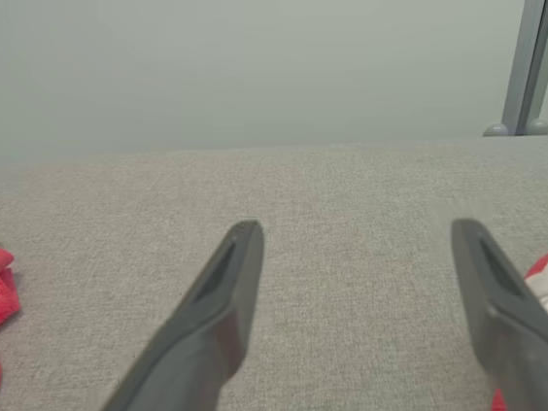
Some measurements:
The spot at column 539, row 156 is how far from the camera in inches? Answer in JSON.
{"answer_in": 14.5}
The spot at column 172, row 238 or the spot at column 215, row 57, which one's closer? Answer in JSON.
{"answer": "spot at column 172, row 238"}
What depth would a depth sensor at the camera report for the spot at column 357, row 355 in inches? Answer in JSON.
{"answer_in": 8.8}
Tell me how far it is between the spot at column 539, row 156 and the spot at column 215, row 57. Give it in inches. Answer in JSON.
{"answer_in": 18.0}
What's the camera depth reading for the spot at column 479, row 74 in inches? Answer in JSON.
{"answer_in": 25.9}
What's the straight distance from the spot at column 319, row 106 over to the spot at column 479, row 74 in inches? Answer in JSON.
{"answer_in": 9.5}
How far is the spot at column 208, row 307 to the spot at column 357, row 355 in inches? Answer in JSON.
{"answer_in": 6.3}
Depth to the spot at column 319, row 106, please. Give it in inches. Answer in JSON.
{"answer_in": 27.7}
